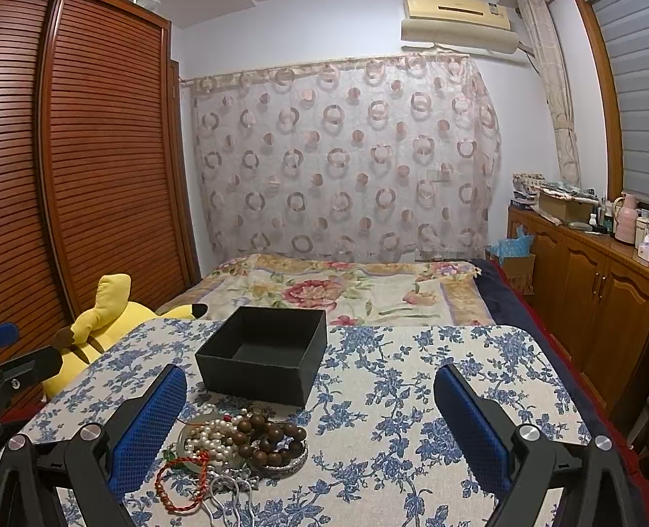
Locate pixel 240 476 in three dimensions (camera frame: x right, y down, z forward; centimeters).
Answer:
(-7.2, 18.5, 21.2)

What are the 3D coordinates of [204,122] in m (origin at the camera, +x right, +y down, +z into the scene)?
(-0.943, -1.150, 2.137)

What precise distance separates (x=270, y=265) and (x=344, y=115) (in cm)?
124.5

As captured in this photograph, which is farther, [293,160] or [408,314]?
[293,160]

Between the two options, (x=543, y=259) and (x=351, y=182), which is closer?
(x=543, y=259)

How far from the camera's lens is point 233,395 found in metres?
0.326

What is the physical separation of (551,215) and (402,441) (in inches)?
71.96

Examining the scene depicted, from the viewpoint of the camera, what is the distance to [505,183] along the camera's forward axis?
1.985m

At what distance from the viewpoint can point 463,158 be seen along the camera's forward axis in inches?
76.79

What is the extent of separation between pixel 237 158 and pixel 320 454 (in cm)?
229.5

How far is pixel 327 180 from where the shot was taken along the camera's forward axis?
2.177 meters

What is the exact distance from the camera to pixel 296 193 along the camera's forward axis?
2236mm

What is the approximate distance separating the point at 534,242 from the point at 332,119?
1.621 meters

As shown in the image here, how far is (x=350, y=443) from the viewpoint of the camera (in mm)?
257

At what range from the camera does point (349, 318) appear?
106.8 cm

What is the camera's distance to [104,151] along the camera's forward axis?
2.838 ft

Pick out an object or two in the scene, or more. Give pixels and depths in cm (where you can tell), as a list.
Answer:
- yellow plush toy (109, 326): 64.1 cm
- pearl necklace (215, 437)
- wooden sideboard (599, 271)
- brown wooden bead bracelet (275, 437)
- red cord bracelet (178, 484)
- silver hair comb (233, 518): 17.6 cm
